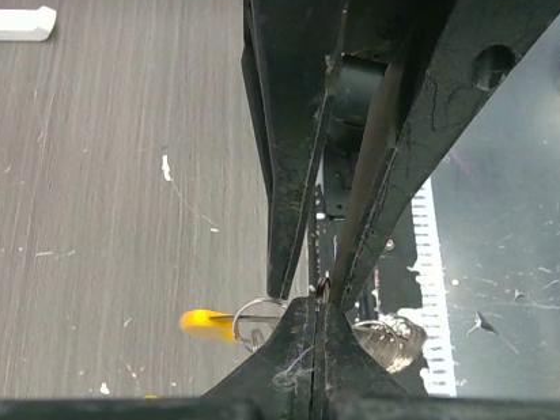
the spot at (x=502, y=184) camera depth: 57.5cm
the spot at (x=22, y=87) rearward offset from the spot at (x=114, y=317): 11.6cm
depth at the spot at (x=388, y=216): 13.0cm
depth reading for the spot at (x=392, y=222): 13.1cm
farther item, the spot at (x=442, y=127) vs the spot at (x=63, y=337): the spot at (x=63, y=337)
